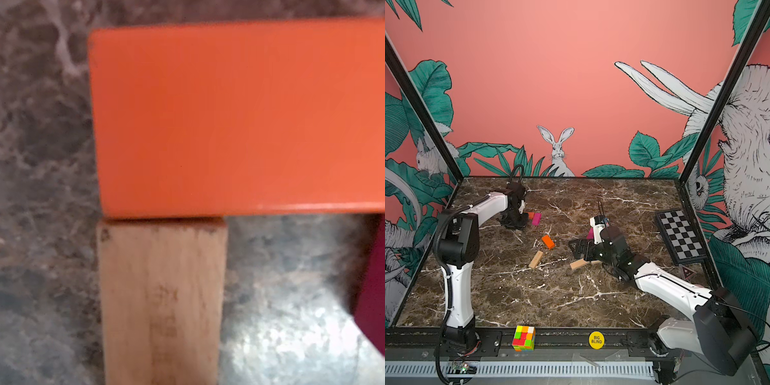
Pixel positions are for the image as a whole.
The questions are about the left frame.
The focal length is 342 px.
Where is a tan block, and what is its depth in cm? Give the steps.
Position in the image: (162, 332)
Edges: (104, 368), (218, 367)
Size in the image = √((218 - 104)² + (368 - 367)²) = 114 px
Physical size ≈ 2.4 cm
Distance from the camera = focal length × physical size / size in the image = 342 × 2.4 / 114 = 7.2 cm
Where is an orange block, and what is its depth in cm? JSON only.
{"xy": [275, 117], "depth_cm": 5.6}
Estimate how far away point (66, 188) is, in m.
0.076
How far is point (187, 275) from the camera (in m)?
0.066
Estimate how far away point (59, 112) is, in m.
0.071
